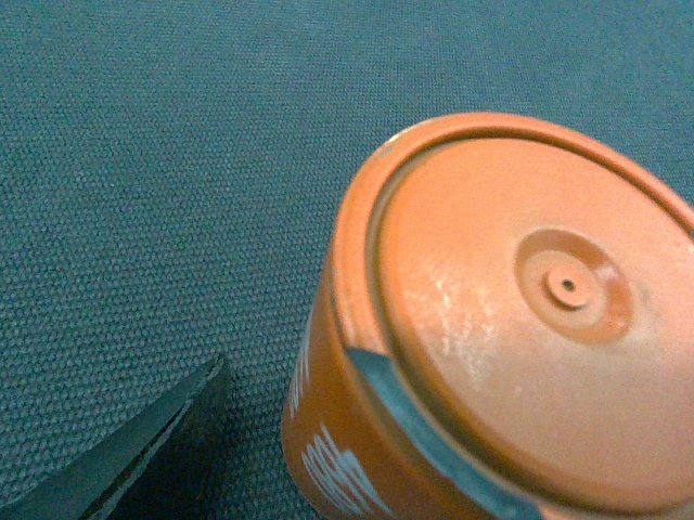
Query: What is the true 3D distance from the orange cap near 488,337 to the surface at 485,60?
1: 36.3 centimetres 2: 19.8 centimetres
Result: 2
Query: Estimate how far from the lens the orange cap near 488,337 is.
1: 5.3 centimetres 2: 10.0 centimetres
Result: 1
Query: What is the direct line distance between the surface at 119,429 and the surface at 69,447?
1: 7.8 centimetres 2: 2.0 centimetres 3: 15.6 centimetres 4: 3.9 centimetres
Result: 4
Query: What's the length of the vector from the surface at 121,144 to the surface at 56,298?
1: 5.8 centimetres 2: 11.1 centimetres
Result: 1
Query: How far off is the surface at 242,497 from the surface at 115,101?
1: 4.9 centimetres 2: 8.2 centimetres 3: 2.9 centimetres 4: 13.9 centimetres
Result: 4
Query: Between the surface at 115,101 and the surface at 119,429, which is further from where the shot was taken?
1: the surface at 119,429 2: the surface at 115,101
Result: 2
Query: For this image, determine the depth of the surface at 242,497.
1: 19.3 centimetres 2: 9.7 centimetres
Result: 2
